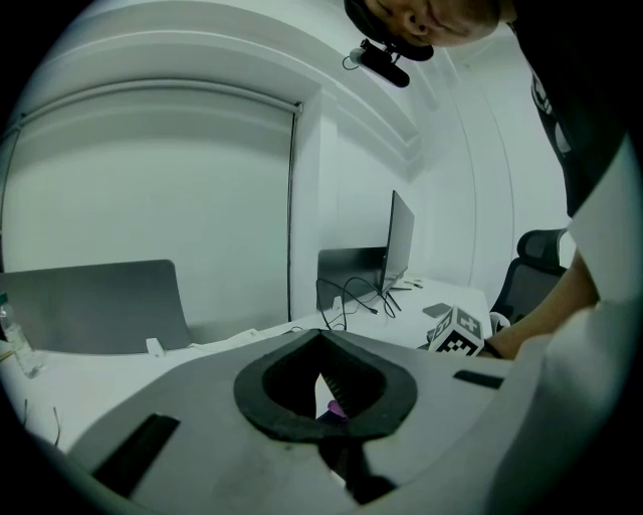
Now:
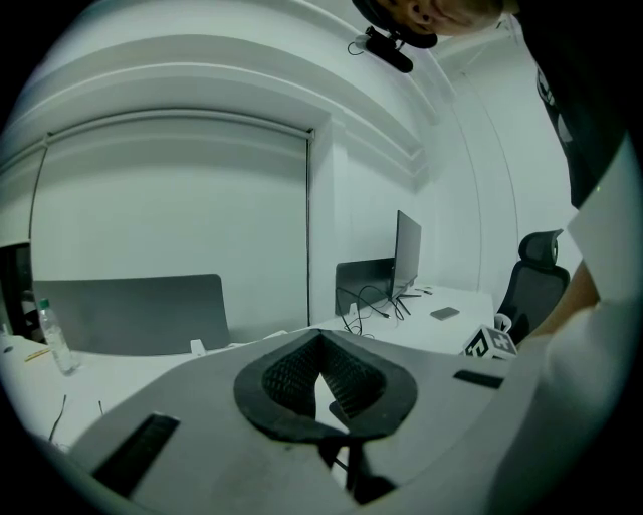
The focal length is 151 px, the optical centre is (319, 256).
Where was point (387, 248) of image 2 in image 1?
[378, 237]
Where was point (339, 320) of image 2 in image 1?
[319, 315]
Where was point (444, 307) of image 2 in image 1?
[437, 303]
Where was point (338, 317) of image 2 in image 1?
[318, 312]
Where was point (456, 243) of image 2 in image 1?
[449, 236]
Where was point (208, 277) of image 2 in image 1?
[161, 264]
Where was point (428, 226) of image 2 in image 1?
[421, 216]
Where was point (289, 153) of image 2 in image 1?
[274, 127]
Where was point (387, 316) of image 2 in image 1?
[375, 312]
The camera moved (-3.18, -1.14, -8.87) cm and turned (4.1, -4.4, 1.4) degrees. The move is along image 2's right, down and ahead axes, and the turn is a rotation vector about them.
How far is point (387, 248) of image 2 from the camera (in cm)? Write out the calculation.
Same point in image 1: (378, 237)
Lens distortion: small
Without the rotation = (378, 237) rotated by (-4.1, 4.4, -1.4) degrees = (391, 246)
Parallax in x = 391 - 387 = 4 px, too small to triangulate
Estimated depth ~ 96.1 cm
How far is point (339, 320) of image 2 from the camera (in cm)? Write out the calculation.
Same point in image 1: (319, 315)
Lens distortion: small
Without the rotation = (319, 315) rotated by (-4.1, 4.4, -1.4) degrees = (332, 328)
Parallax in y = 328 - 320 = 8 px, too small to triangulate
Estimated depth ~ 63.3 cm
